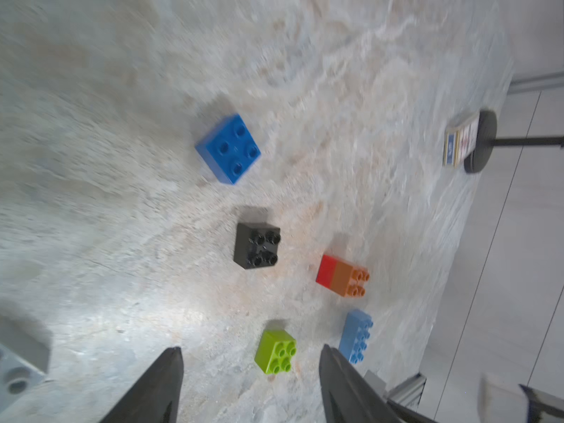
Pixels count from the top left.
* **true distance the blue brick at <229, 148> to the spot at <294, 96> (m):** 0.083
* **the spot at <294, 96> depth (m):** 0.201
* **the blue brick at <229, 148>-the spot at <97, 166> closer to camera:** spot at <97, 166>
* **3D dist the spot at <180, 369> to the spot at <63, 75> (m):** 0.135
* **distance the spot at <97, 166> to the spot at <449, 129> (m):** 0.489
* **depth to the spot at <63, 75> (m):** 0.102
